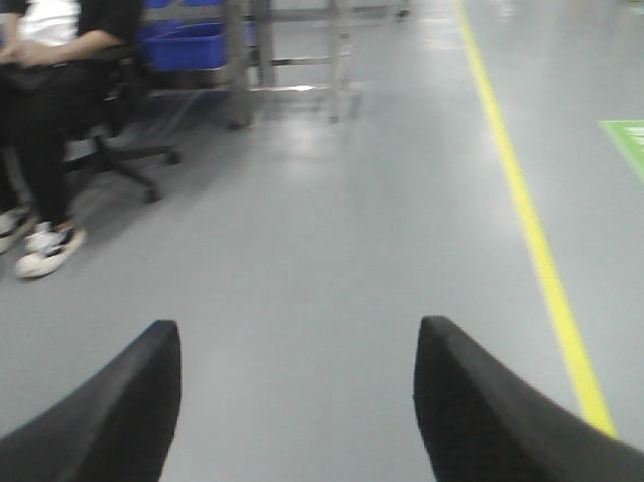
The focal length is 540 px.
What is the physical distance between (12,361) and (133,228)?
70.5 centimetres

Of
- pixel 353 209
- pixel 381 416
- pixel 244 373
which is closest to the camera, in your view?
pixel 381 416

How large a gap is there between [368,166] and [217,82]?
0.896 m

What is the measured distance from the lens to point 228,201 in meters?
2.230

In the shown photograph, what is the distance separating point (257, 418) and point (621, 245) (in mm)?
1299

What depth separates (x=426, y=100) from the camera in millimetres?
3063

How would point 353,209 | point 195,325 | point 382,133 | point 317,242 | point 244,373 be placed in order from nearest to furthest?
point 244,373
point 195,325
point 317,242
point 353,209
point 382,133

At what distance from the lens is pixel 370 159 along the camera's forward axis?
2.472 meters

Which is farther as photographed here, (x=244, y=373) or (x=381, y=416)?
(x=244, y=373)

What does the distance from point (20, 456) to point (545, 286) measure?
1.753 metres

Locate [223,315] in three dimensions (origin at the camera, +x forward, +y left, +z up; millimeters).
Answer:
(1635, 296, -224)

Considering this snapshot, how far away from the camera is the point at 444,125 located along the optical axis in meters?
2.741

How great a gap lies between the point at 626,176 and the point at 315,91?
4.929ft

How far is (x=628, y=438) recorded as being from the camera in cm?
122.9

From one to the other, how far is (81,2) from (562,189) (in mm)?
1918

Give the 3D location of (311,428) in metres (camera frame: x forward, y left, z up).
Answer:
(1.288, 0.025, -0.435)

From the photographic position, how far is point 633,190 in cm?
211.2

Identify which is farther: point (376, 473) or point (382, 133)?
point (382, 133)

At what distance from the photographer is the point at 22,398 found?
140.0 centimetres

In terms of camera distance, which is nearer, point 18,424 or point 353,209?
point 18,424

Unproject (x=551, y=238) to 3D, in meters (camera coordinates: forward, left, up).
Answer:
(1.872, -0.767, 0.009)

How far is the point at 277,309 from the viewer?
164.8cm

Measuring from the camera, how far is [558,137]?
8.356 feet
